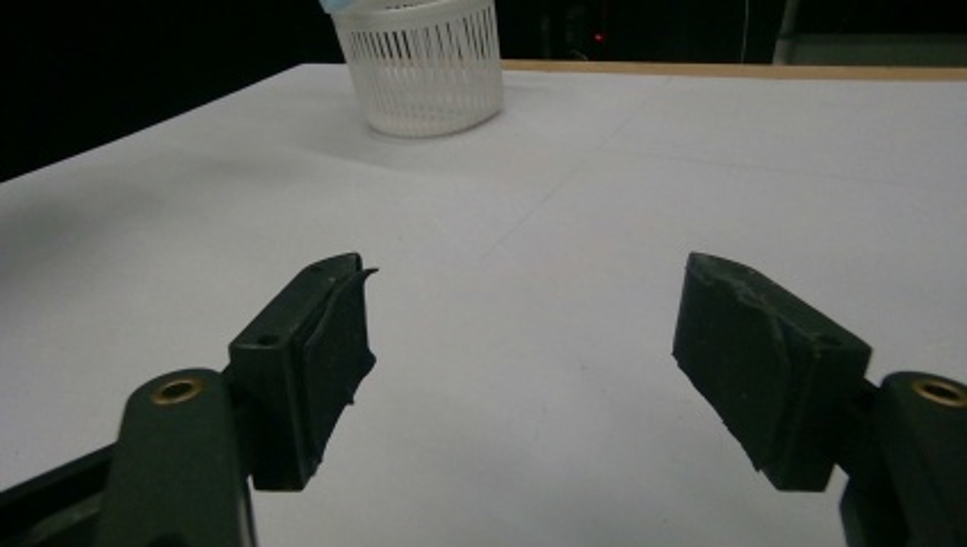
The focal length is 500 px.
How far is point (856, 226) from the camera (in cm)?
22.0
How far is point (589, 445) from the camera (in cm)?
15.9
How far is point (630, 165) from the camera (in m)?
0.30
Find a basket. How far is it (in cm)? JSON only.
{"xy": [427, 69], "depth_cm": 35.1}
